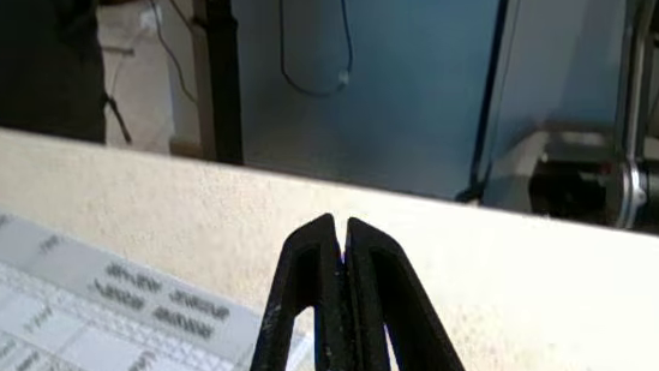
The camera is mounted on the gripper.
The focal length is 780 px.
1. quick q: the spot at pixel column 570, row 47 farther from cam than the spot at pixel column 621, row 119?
yes
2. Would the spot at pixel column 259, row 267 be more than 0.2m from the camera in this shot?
yes
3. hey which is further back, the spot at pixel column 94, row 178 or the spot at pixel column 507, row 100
the spot at pixel column 507, row 100
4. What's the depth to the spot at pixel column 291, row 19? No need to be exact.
1.7m
